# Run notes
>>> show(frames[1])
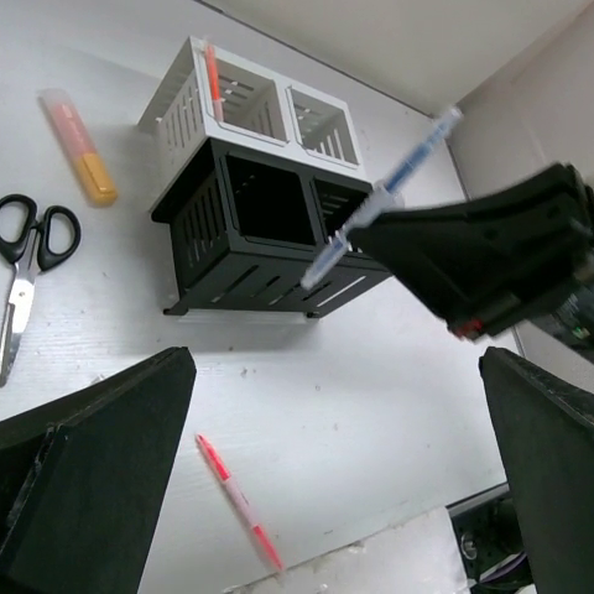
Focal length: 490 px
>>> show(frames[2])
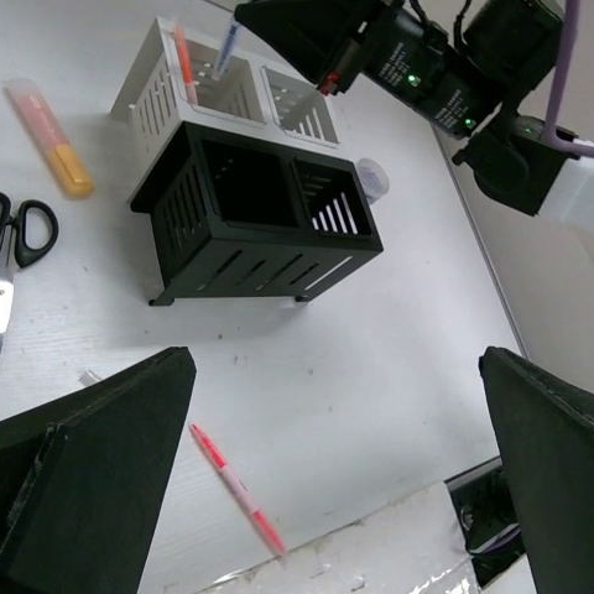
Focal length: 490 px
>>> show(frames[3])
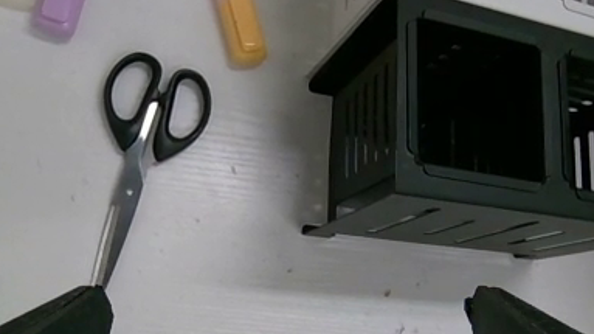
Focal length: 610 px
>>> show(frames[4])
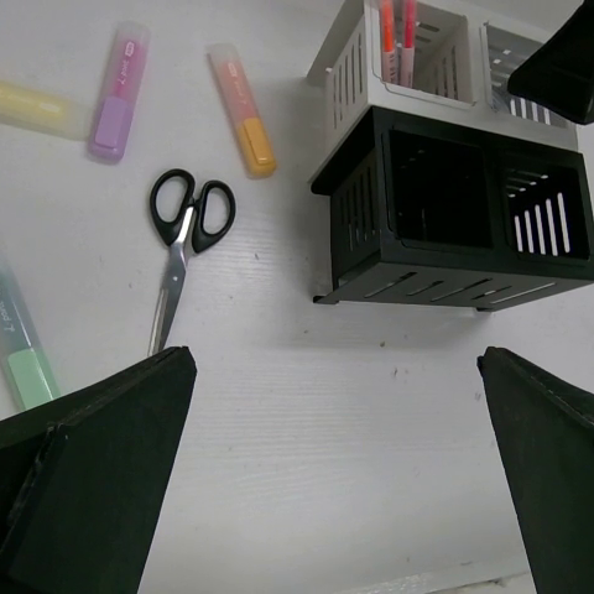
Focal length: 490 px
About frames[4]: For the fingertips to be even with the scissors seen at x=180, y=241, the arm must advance 7 in.
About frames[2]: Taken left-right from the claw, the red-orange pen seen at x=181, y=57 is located 6 in left.
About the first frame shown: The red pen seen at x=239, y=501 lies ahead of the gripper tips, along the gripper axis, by 2 in.
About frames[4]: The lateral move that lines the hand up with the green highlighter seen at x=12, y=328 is 8 in left.
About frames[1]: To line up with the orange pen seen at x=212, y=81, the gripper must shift left.
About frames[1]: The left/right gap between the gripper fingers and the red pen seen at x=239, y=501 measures 4 in left.
